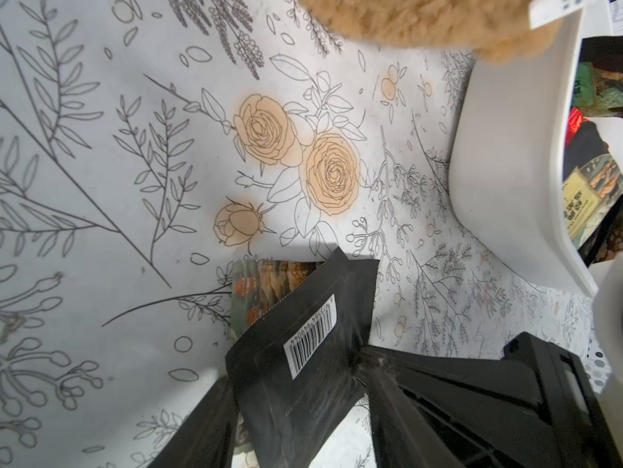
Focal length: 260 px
In terms of distance to the camera, between the box at column 507, row 162 and pixel column 310, row 382 the larger belongs to the box at column 507, row 162.
Measured from the camera, the farther of pixel column 550, row 374 and pixel column 490, row 322 is pixel column 490, row 322.
Pixel column 139, row 41 sits 8 cm from the camera.
The distance separating pixel column 490, row 322 and the box at column 507, row 162 is roughly 17 cm.
